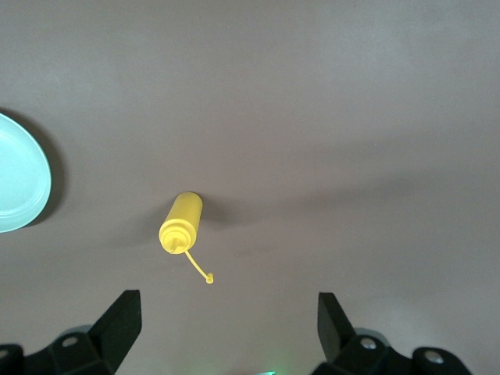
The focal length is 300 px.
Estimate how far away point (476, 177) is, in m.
0.558
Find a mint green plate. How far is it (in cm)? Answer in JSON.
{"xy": [25, 171], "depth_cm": 47.4}
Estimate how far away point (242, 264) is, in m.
0.561
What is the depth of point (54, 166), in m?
0.483
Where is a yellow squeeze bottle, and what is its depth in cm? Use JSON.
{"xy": [180, 228], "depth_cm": 39.2}
